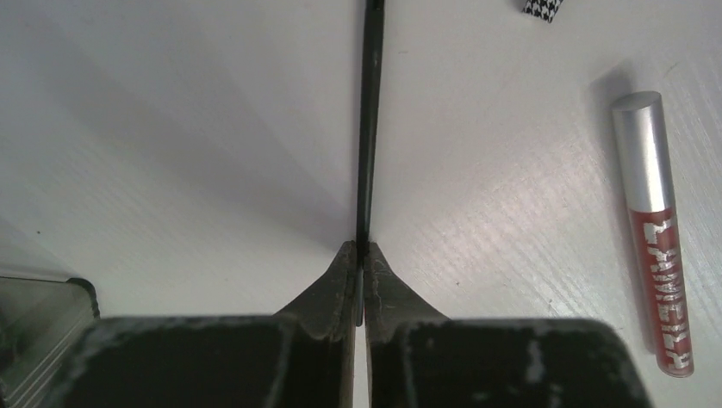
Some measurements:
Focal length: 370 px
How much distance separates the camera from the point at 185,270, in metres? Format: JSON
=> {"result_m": 0.158}
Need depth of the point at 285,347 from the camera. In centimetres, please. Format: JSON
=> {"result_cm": 3.3}
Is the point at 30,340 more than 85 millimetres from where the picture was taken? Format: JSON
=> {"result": true}
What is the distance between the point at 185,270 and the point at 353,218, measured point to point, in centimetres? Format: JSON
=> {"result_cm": 7.7}
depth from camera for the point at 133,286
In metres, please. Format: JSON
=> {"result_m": 0.163}
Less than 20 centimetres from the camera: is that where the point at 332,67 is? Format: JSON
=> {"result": true}
